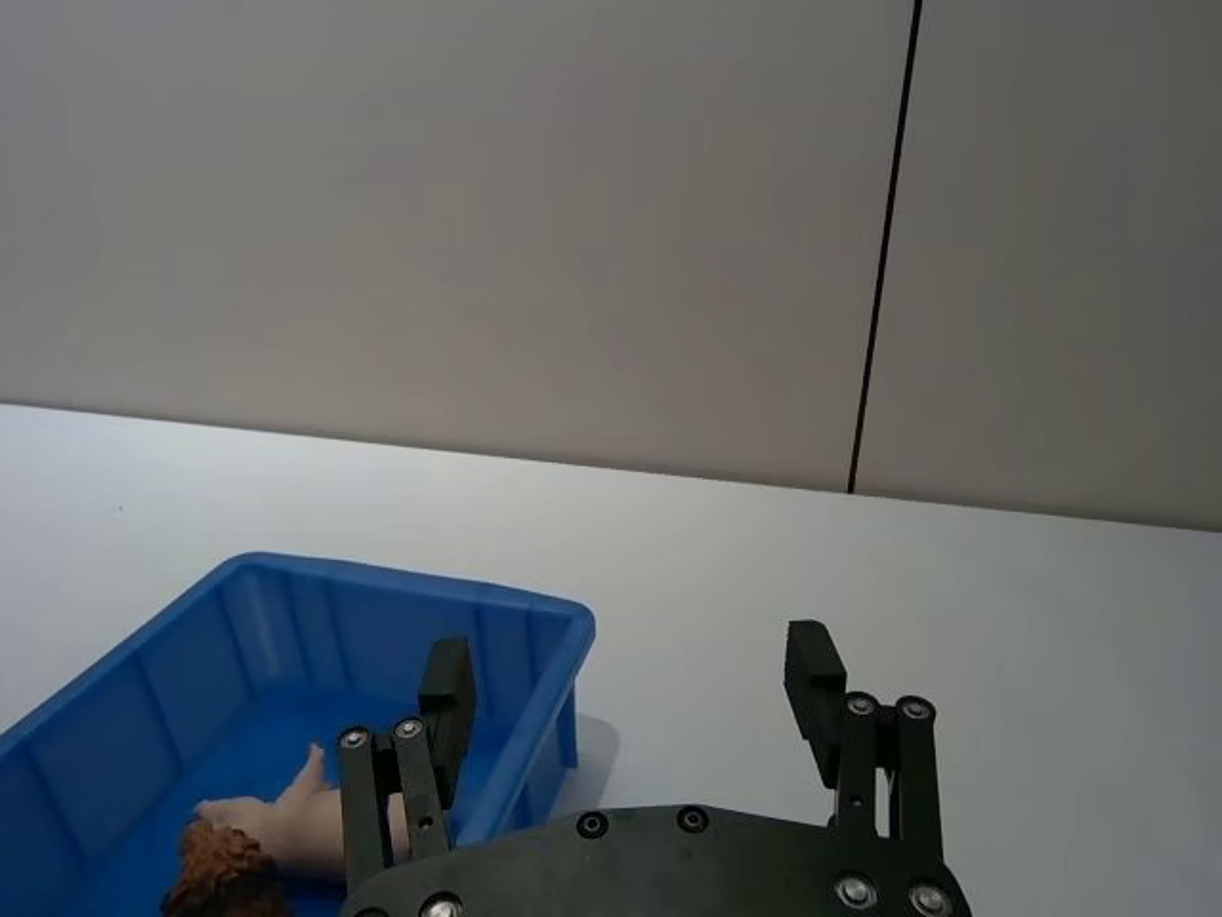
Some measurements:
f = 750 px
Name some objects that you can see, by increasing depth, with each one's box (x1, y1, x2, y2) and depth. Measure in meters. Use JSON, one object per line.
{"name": "doll with brown hair", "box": [162, 745, 409, 917], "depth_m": 0.212}
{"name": "blue plastic bin", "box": [0, 554, 594, 917], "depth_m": 0.340}

